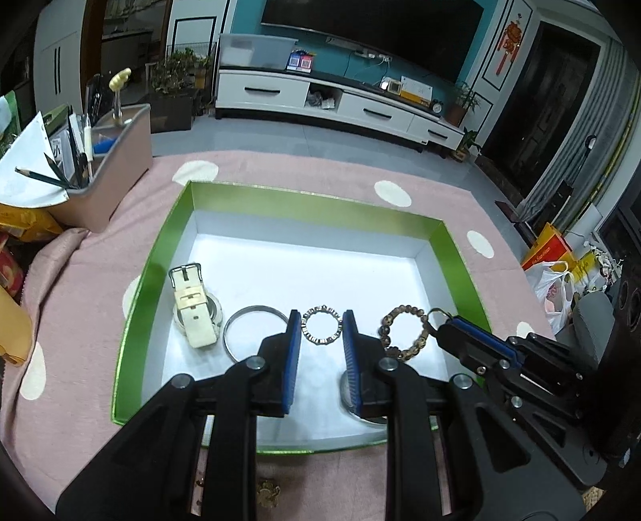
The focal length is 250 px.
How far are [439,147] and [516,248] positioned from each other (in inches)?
45.99

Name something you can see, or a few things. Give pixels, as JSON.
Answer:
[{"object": "link ring", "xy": [321, 325]}]

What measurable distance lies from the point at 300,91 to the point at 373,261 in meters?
1.537

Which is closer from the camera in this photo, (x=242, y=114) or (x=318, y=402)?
(x=318, y=402)

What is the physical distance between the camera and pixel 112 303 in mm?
170

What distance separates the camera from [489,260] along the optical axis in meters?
0.368

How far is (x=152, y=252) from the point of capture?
14.2cm

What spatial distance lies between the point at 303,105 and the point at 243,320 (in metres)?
1.640

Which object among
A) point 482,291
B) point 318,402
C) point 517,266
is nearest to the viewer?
point 318,402

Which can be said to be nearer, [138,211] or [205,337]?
[205,337]

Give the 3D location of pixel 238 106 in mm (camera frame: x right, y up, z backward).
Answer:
(-547, 981, -1362)

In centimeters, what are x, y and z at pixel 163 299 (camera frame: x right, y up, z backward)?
(-12.3, -3.6, -16.2)

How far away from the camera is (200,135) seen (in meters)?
1.233

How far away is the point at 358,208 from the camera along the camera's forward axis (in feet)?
0.781

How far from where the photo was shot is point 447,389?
2.58 inches

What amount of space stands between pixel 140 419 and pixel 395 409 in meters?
0.076

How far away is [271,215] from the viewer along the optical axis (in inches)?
9.33

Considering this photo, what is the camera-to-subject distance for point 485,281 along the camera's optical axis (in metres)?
0.326
